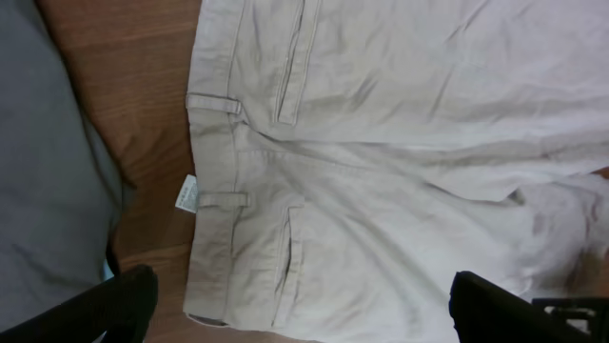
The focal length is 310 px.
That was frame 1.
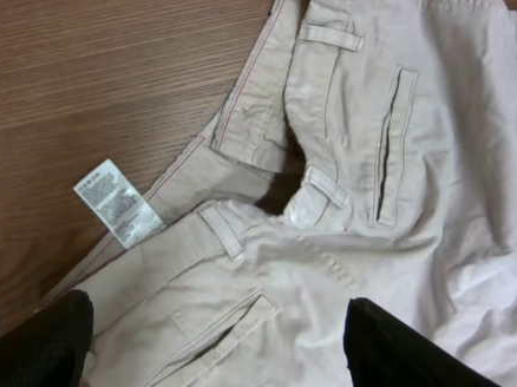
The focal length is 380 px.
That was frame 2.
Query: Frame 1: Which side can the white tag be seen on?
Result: left
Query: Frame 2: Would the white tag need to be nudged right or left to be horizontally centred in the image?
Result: right
